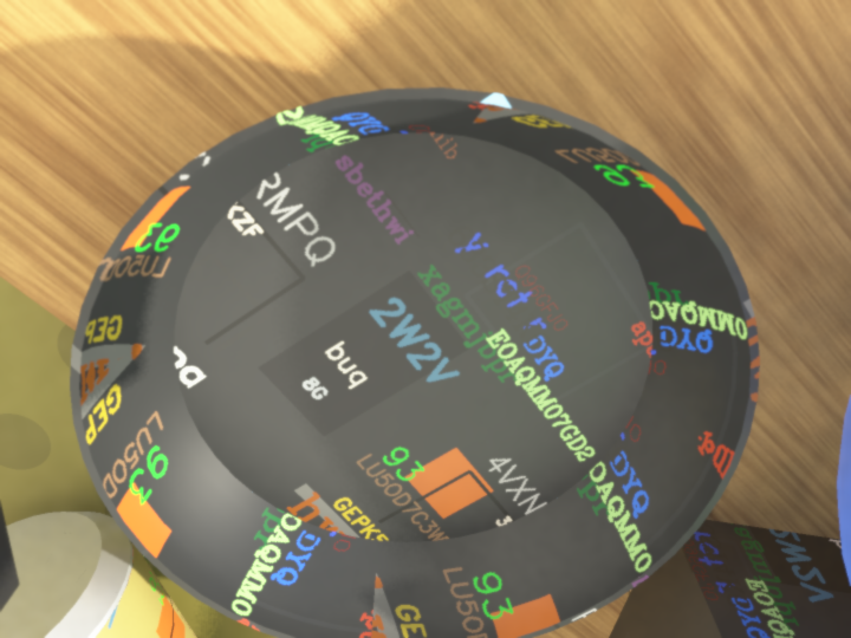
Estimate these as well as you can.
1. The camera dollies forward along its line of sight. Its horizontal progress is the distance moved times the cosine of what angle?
61 degrees.
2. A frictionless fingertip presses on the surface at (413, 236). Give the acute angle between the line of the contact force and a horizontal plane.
90 degrees.
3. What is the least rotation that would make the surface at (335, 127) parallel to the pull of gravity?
32 degrees.
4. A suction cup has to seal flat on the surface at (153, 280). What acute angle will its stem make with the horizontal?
32 degrees.
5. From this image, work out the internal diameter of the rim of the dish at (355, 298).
114 mm.
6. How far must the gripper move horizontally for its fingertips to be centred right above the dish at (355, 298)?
16 mm.
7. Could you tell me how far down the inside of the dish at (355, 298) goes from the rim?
20 mm.
